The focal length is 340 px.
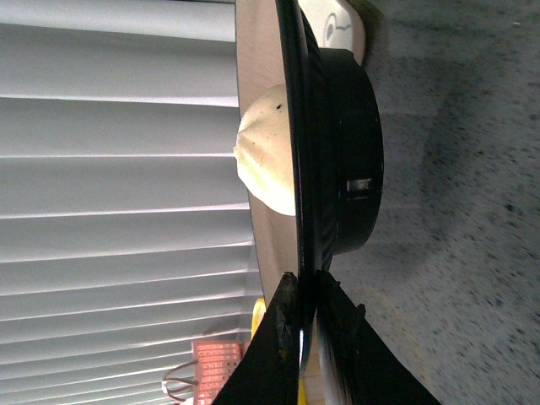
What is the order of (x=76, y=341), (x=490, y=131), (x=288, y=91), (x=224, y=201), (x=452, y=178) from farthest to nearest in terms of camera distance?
(x=76, y=341) → (x=224, y=201) → (x=452, y=178) → (x=490, y=131) → (x=288, y=91)

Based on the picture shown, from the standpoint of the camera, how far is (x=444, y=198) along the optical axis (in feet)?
0.597

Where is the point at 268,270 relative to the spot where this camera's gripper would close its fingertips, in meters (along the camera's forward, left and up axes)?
(0.128, 0.009, -0.021)

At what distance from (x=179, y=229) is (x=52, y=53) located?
447 mm

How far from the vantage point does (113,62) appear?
0.509 metres

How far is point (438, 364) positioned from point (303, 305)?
0.470 ft

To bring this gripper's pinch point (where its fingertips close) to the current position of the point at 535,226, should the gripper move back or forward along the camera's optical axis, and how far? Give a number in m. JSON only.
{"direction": "forward", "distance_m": 0.031}

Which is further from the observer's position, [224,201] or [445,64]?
[224,201]

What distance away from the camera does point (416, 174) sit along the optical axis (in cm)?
20.6

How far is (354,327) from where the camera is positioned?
2.92 inches

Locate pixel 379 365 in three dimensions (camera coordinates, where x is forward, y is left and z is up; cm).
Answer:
(6.4, -2.1, -3.1)

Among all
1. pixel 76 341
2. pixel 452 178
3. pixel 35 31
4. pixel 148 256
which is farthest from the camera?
pixel 76 341

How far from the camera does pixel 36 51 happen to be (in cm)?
48.4

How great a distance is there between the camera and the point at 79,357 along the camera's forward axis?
121.4cm

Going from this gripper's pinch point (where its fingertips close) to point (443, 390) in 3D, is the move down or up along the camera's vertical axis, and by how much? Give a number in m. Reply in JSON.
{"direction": "down", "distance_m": 0.080}

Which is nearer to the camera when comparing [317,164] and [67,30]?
[317,164]

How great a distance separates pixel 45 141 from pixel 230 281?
24.93 inches

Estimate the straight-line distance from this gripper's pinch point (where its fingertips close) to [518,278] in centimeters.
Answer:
10.4

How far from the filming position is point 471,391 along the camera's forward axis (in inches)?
6.50

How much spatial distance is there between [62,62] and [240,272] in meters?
0.689

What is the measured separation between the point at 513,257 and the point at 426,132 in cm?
8.6

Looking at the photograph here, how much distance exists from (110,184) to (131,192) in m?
0.043

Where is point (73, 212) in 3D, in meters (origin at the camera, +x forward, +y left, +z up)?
(0.688, 0.405, -0.011)

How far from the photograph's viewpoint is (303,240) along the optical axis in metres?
0.086

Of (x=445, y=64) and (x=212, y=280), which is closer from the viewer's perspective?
(x=445, y=64)

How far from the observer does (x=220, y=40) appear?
0.534 meters

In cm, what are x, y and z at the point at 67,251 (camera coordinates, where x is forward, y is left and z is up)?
(77.6, 47.1, -10.3)
